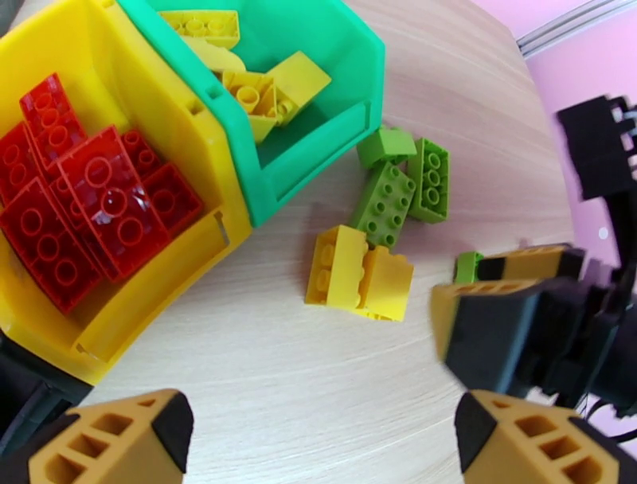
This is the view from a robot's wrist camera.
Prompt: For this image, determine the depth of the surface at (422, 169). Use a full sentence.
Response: The picture puts the surface at (422, 169) at a depth of 26.0 centimeters.

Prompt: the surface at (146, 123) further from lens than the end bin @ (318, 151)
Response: no

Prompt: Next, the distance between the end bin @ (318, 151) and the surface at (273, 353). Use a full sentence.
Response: Measured point to point, the end bin @ (318, 151) and the surface at (273, 353) are 12.4 centimeters apart.

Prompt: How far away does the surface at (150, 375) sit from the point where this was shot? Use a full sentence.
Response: The camera sees the surface at (150, 375) at a depth of 16.5 centimeters.

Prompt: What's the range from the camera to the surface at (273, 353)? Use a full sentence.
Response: The range from the camera to the surface at (273, 353) is 20.1 centimeters.

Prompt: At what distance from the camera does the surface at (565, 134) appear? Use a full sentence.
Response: The estimated depth of the surface at (565, 134) from the camera is 10.6 centimeters.

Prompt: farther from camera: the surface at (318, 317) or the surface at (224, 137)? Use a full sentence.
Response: Of the surface at (318, 317) and the surface at (224, 137), the camera is farther from the surface at (318, 317).

